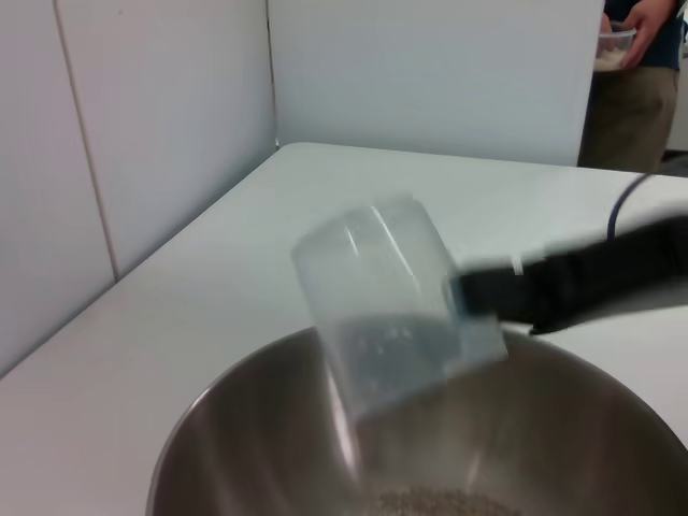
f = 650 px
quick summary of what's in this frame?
A dark gripper holds a blurry translucent cup over a metal bowl with some brown grainy stuff in it, on a white table with white panels behind and a person holding a clear container in the background.
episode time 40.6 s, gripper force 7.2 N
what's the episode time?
40.6 s
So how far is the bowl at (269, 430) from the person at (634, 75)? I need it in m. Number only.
0.942
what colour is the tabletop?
The tabletop is white.
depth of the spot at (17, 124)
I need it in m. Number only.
0.445
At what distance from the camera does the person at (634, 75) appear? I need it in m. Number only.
1.036
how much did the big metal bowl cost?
Can't tell the bowl's price from a photo.
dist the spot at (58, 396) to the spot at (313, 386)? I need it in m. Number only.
0.200
